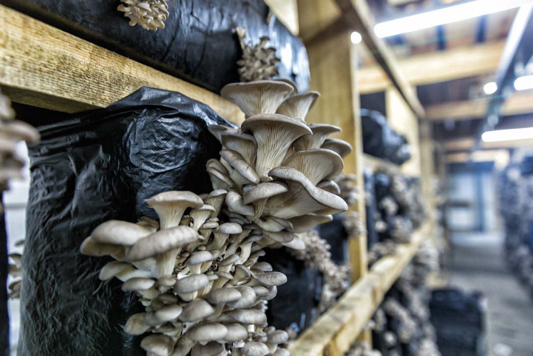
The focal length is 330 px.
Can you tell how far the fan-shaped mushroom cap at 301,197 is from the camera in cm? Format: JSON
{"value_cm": 33.6}
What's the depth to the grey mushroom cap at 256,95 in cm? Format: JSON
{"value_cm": 35.5}
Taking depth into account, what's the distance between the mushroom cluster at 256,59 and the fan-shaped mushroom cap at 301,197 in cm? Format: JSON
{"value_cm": 20.7}
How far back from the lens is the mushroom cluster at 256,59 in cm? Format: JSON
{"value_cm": 43.6}
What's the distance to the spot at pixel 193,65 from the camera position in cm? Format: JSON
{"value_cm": 40.5}
